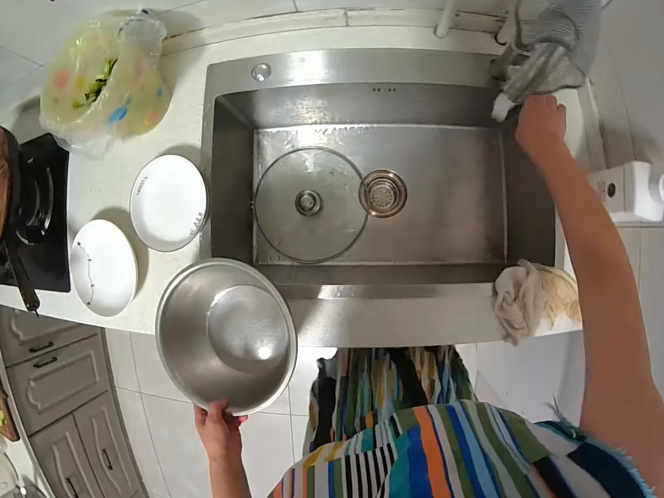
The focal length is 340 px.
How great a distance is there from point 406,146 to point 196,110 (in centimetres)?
51.6

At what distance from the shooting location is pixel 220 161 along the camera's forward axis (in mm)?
773

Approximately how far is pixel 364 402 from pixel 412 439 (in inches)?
9.88

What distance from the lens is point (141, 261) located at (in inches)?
23.97

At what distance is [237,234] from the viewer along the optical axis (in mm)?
760

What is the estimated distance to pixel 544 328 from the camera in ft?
1.76

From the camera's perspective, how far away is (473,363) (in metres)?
1.35

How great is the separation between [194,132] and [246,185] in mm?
217

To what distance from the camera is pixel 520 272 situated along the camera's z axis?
0.54 m

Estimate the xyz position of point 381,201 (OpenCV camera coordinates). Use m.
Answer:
(0.124, -0.118, 0.829)

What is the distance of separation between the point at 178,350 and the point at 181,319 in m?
0.06

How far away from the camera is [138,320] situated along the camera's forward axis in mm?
621

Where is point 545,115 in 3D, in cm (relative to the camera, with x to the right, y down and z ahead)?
(32.0, -19.4, 40.0)

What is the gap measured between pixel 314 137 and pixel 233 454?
68.1 cm

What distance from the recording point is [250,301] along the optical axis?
0.57 meters

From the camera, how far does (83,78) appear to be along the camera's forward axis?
0.46 metres

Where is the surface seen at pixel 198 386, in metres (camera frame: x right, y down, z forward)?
(-0.215, 0.226, 0.491)

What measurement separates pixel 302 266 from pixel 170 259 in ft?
1.03
